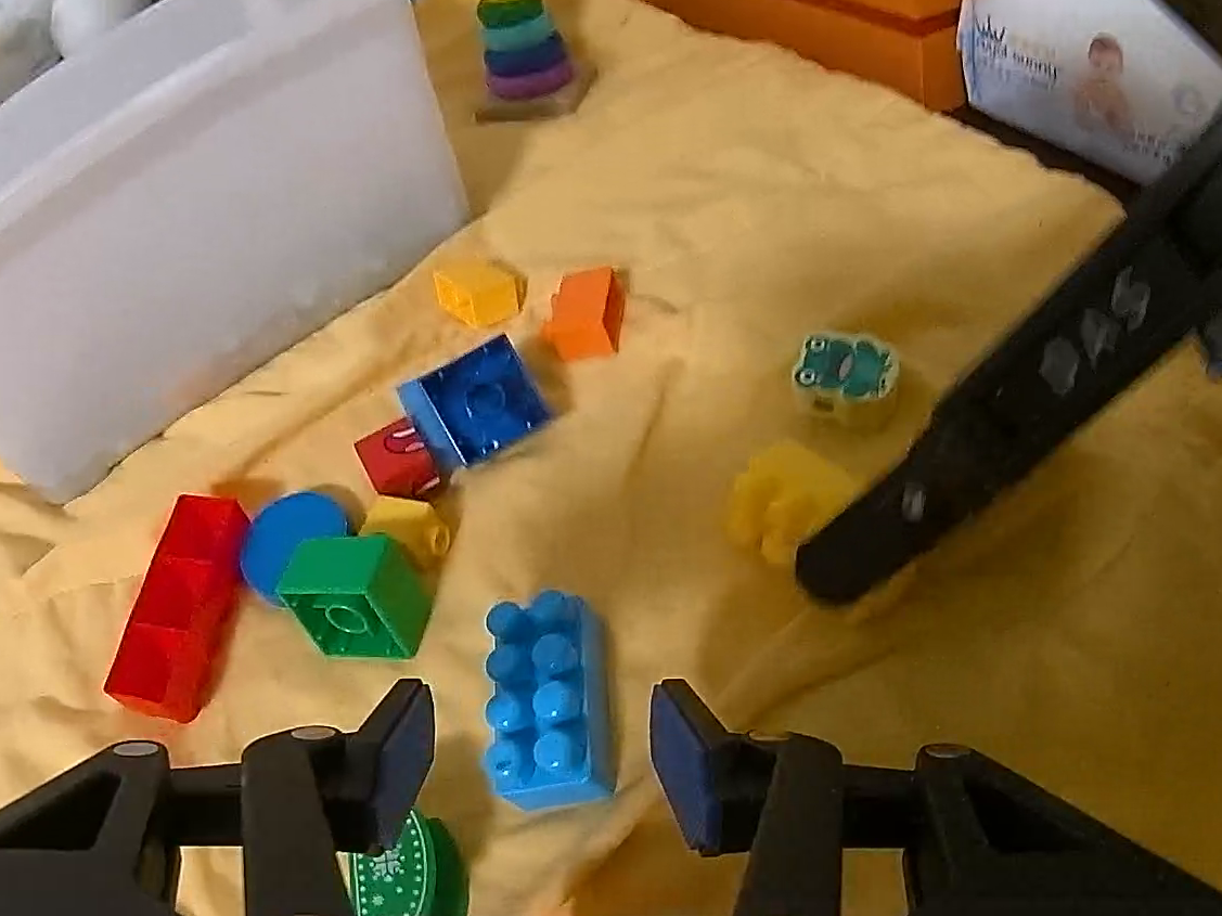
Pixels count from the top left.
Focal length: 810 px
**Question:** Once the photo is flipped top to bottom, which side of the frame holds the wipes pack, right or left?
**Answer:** right

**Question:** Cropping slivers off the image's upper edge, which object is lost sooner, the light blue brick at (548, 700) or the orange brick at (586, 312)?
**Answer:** the orange brick

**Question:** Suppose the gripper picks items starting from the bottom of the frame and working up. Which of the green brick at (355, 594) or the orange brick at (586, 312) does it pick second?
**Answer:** the orange brick

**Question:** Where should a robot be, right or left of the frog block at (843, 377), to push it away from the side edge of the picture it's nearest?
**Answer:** right

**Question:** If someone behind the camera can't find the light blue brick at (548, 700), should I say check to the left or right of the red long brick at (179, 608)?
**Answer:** right

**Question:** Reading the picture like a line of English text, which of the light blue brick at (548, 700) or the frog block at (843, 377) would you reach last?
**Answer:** the frog block

